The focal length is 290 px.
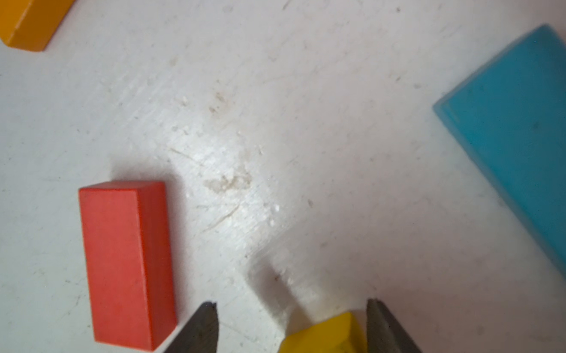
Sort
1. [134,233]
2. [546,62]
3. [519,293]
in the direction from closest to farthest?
[546,62] < [519,293] < [134,233]

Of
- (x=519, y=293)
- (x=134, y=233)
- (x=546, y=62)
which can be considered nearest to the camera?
(x=546, y=62)

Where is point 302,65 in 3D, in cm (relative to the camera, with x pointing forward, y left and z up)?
(9.7, -0.7, 3.6)

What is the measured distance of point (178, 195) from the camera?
0.395 ft

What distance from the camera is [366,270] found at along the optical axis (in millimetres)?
103

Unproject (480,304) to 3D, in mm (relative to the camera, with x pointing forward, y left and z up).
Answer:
(95, -65, -39)

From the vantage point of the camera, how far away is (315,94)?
3.84 inches

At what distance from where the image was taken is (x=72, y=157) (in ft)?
0.435

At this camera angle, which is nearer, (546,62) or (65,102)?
(546,62)

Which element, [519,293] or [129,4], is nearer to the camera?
[519,293]

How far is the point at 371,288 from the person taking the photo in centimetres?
10.4

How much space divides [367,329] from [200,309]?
0.053m

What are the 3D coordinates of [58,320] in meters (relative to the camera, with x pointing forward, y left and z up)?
(0.151, 0.108, -0.064)

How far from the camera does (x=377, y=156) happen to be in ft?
0.309

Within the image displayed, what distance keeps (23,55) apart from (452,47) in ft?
0.578

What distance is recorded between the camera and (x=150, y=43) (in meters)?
0.113

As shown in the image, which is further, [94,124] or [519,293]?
[94,124]

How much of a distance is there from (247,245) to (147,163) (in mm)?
52

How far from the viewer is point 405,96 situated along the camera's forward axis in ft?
0.290

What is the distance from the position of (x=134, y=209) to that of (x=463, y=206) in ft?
0.371

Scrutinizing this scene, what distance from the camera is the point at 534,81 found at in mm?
68

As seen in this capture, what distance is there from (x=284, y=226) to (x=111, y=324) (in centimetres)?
7.9
